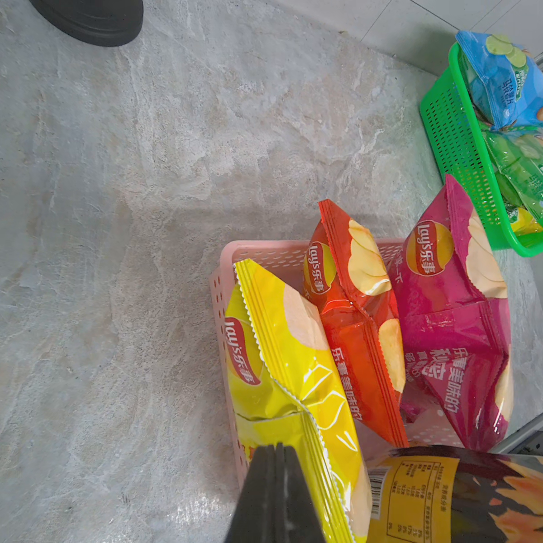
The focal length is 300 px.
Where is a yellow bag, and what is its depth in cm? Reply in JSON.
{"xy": [292, 408], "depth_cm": 16.3}
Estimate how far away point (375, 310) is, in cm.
23.3
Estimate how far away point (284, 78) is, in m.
0.446
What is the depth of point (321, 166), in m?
0.450
